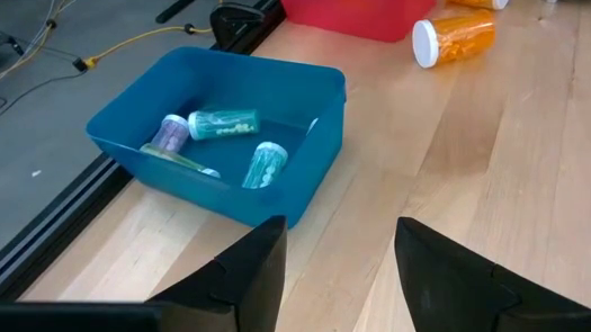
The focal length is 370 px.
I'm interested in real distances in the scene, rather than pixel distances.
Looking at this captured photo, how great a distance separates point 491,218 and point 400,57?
21.4 centimetres

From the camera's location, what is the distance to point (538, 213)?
244 millimetres

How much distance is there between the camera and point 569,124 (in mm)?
289

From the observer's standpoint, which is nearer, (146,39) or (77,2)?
(146,39)

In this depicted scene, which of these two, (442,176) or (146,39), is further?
(146,39)

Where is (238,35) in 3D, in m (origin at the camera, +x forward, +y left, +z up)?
(0.465, 0.072, 0.165)

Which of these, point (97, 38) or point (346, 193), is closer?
point (346, 193)

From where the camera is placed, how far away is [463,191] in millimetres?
268

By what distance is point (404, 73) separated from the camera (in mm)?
375

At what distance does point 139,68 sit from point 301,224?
2.386 meters

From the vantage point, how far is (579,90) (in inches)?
12.25

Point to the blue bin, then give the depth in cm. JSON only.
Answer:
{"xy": [283, 90], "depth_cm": 32.7}

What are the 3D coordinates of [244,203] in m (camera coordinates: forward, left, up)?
(0.246, 0.034, -0.025)

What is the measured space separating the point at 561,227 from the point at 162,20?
9.926 feet

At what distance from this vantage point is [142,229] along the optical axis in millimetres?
307

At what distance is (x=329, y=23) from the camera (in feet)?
1.485

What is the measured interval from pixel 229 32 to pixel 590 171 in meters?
0.425

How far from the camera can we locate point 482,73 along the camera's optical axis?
0.351 metres
